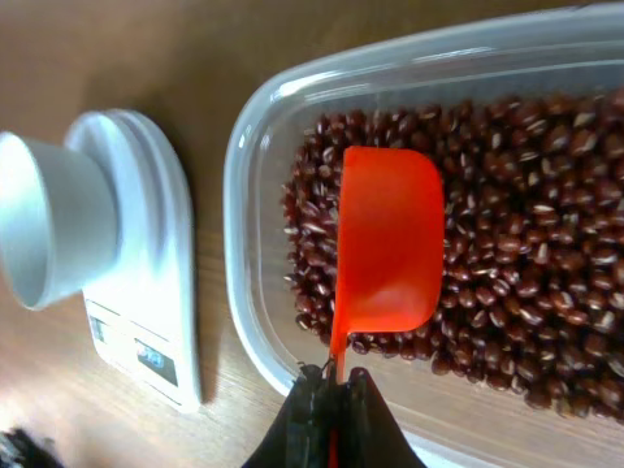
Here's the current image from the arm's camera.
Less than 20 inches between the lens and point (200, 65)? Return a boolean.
true
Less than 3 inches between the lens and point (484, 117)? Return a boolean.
false
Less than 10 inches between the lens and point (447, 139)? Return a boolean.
true
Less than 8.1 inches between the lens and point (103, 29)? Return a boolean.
false
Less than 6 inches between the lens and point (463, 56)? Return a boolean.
true
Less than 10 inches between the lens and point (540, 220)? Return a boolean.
true
